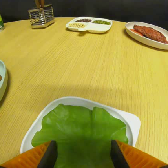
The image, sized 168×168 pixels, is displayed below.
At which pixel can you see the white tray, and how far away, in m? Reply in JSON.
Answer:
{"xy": [132, 120], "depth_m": 0.183}

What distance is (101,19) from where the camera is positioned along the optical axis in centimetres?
46.7

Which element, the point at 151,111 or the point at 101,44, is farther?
the point at 101,44

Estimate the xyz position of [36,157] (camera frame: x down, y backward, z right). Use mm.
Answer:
(80, -98, -46)

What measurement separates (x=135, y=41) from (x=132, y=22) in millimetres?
132

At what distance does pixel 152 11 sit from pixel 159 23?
0.274 feet

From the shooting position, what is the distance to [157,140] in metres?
0.161

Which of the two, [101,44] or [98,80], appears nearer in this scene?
[98,80]

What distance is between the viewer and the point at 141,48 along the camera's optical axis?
0.343 meters

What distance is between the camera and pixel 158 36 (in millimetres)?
351

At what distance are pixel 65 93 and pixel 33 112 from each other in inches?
2.78

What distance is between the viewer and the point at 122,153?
0.345 feet

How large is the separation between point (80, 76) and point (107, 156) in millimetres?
178

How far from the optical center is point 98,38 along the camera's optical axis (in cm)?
38.1

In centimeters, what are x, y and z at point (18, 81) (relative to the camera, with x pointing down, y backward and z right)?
(-0.8, -25.5, -14.3)

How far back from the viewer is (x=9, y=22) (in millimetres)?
658

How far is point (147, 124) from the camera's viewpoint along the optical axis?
0.601ft

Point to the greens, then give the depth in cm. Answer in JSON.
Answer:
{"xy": [79, 130], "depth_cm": 16.1}

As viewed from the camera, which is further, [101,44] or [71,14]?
[71,14]
